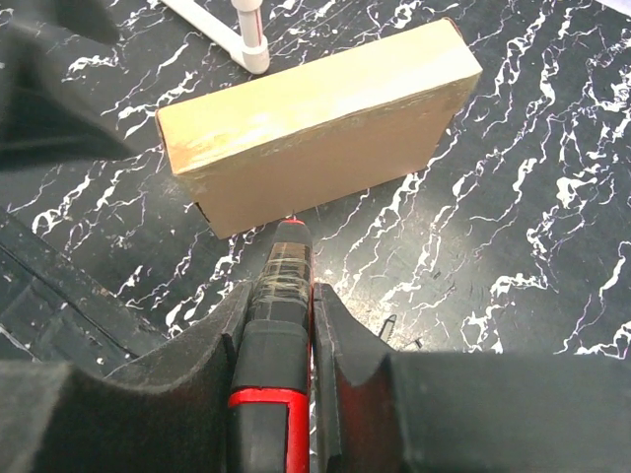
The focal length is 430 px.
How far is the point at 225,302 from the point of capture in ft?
0.393

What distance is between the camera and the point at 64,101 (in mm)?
197

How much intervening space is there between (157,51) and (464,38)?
41.8 centimetres

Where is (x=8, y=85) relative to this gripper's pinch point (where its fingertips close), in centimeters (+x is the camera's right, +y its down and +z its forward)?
(-12.0, -8.4, 2.9)

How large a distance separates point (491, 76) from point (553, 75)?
0.270ft

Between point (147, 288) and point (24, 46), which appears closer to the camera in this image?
point (24, 46)

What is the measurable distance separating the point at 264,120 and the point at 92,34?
0.422ft

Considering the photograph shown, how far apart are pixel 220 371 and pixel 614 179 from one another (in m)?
0.589

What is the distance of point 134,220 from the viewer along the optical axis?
1.642 feet

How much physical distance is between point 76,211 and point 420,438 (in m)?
0.556

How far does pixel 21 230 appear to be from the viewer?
49.9 centimetres

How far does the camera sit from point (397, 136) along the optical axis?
0.403m

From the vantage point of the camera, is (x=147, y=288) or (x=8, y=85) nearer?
(x=8, y=85)

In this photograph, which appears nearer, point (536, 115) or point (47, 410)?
point (47, 410)

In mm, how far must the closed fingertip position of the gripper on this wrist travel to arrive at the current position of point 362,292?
338

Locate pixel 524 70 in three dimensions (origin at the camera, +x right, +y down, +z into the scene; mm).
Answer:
(275, -219, 569)

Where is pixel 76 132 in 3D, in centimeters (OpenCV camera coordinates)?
(-12.4, -5.4, 21.8)

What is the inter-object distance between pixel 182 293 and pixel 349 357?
42.7cm

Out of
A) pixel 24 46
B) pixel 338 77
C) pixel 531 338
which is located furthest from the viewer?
pixel 531 338

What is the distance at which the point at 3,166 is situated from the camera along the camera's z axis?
0.690 ft

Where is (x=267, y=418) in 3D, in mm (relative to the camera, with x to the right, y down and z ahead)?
(-10, 39, 90)

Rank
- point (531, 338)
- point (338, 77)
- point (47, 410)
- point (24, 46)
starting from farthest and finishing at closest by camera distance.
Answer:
point (531, 338) > point (338, 77) > point (24, 46) > point (47, 410)

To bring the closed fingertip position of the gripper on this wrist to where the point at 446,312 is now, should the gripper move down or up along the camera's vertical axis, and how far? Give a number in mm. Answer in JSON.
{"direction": "down", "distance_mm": 65}

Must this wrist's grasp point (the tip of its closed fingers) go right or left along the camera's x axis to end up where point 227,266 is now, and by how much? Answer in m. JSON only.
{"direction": "left", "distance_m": 0.089}

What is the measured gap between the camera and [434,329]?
0.466m

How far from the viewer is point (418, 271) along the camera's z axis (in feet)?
1.592

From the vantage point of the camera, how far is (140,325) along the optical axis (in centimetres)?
46.7
